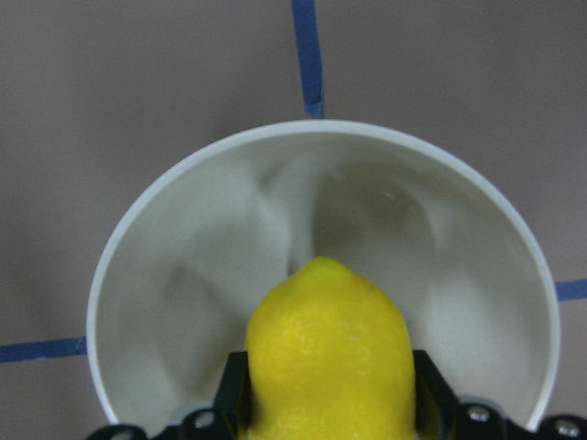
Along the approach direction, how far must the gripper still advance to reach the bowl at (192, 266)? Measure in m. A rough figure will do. 0.03
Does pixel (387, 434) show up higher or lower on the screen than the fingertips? lower
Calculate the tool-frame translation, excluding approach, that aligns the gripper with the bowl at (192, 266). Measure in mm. 56 left, 35 up
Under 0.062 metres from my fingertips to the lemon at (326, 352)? yes
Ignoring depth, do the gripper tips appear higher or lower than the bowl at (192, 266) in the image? lower
